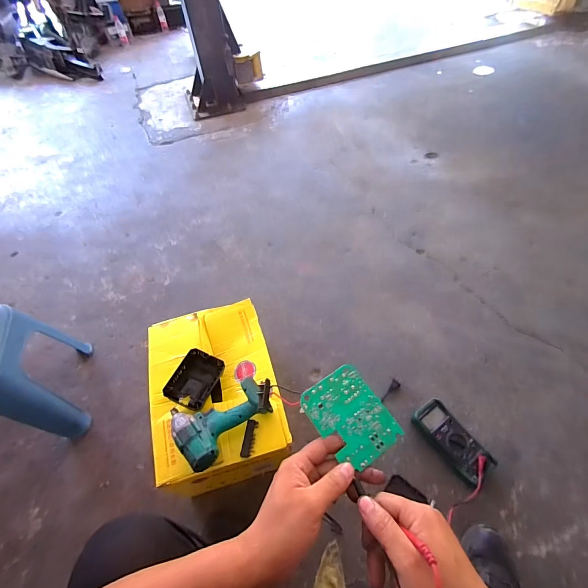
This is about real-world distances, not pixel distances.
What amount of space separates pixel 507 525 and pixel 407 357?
1.440 feet

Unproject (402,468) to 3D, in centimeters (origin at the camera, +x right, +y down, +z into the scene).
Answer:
(27.4, 44.0, 79.7)

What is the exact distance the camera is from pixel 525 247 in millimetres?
1173

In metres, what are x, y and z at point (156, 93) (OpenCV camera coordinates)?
(-1.000, -1.454, 2.297)

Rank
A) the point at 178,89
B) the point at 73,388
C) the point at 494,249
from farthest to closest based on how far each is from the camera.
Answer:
the point at 178,89 > the point at 494,249 > the point at 73,388

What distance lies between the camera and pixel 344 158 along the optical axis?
5.402 ft

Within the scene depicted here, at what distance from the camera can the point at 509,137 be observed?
5.816ft

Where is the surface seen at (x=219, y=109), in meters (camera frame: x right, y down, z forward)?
(-0.473, -1.179, 2.016)

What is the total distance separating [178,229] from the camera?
1384 millimetres

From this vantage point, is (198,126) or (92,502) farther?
(198,126)

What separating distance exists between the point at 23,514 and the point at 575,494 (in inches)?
53.24

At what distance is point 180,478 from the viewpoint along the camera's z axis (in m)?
0.64

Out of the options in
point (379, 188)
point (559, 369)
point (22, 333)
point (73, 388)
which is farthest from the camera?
point (379, 188)

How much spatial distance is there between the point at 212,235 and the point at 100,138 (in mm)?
1208

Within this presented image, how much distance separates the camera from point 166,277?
48.38 inches

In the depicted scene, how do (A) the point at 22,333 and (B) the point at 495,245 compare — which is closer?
(A) the point at 22,333

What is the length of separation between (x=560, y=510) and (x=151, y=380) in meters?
1.00

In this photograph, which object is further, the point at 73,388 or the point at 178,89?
the point at 178,89

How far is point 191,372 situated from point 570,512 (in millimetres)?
931

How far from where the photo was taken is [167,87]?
92.57 inches

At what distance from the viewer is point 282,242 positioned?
4.217 ft

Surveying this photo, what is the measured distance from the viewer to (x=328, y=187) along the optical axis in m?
1.51

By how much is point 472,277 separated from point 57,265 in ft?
5.40
